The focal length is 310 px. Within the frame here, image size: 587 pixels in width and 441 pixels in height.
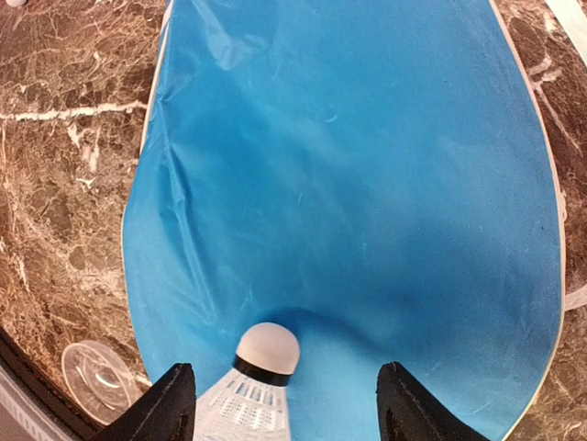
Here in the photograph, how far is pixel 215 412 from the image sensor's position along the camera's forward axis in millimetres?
112

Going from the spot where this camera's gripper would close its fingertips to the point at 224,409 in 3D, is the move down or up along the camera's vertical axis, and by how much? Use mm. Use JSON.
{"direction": "down", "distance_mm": 26}

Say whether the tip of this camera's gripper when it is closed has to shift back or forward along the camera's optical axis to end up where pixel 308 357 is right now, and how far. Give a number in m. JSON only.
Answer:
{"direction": "forward", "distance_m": 0.044}

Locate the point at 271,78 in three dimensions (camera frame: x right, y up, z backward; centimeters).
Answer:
(-0.6, 6.4, -13.1)

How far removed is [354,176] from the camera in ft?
0.420

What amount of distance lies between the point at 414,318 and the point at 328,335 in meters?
0.039

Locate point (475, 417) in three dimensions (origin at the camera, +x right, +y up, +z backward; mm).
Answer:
(93, -96, -113)

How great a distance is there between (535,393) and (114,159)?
26.2 centimetres

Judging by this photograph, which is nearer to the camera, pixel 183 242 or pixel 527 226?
pixel 527 226

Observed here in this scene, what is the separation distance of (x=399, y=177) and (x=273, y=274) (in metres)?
0.068

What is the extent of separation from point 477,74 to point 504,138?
0.030m

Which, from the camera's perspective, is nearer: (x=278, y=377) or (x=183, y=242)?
(x=278, y=377)

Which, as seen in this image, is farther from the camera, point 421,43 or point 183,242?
point 183,242

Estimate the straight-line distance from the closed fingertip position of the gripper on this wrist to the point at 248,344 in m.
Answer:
0.038

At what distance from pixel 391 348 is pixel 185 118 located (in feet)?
0.462

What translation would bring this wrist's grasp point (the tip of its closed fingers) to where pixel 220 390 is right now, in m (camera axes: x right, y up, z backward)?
(-0.028, -0.019, -0.025)

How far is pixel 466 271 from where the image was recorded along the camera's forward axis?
0.381ft

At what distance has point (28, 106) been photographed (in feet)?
0.599

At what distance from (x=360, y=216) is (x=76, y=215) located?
173 mm

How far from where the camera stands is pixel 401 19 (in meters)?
0.114

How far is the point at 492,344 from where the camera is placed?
11.2 centimetres

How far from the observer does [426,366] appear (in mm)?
122

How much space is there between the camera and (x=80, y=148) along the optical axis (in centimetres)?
17.1

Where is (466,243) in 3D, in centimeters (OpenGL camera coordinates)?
(7.6, -0.9, -11.6)

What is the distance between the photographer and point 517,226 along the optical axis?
107mm
